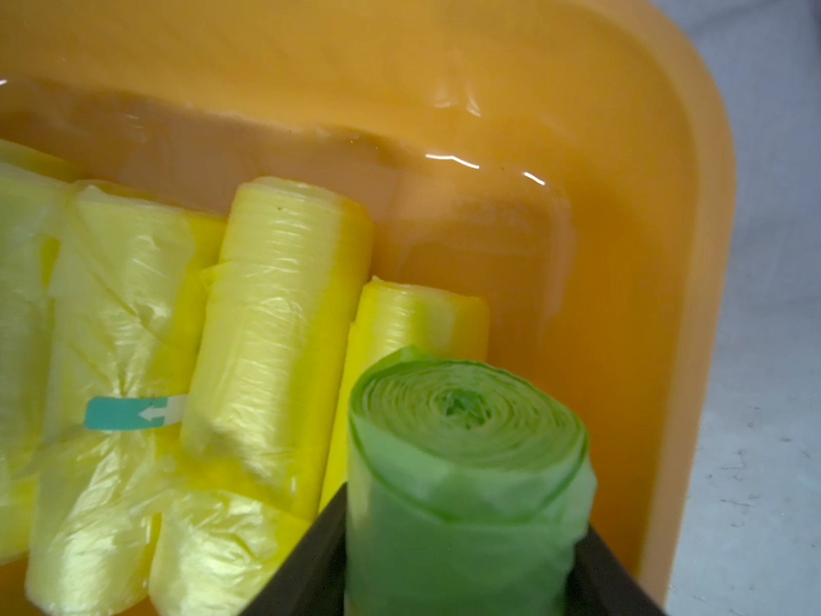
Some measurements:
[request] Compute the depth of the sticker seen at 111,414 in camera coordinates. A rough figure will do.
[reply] 111 mm.
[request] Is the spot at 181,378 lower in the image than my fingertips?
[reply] No.
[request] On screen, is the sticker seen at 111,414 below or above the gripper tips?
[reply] Above.
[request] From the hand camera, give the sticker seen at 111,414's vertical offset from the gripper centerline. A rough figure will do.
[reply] Up: 8 mm.
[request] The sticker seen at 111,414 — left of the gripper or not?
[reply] Yes.
